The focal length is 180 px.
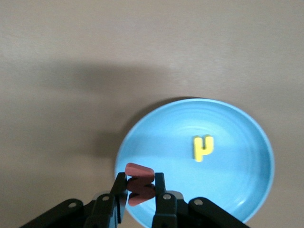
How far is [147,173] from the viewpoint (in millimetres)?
144

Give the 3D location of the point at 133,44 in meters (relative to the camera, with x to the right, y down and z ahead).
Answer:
(-0.024, -0.084, 0.219)

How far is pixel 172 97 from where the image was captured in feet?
0.762

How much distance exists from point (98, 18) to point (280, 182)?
32.1 centimetres

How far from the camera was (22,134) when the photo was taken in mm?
242

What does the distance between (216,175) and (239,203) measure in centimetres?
5.0

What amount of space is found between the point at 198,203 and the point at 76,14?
0.229 m

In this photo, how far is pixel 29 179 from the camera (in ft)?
0.841

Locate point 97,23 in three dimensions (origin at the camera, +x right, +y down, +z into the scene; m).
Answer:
(-0.064, -0.106, 0.214)

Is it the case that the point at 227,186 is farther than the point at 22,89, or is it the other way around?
the point at 227,186

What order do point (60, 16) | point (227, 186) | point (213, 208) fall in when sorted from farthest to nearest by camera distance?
point (227, 186) > point (60, 16) > point (213, 208)

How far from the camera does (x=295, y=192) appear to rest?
260 millimetres

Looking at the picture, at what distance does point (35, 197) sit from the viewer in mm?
262

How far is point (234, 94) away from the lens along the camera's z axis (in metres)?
0.231

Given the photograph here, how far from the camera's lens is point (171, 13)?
211 mm

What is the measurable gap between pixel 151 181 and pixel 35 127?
18.5 cm

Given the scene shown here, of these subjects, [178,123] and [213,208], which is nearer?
[213,208]
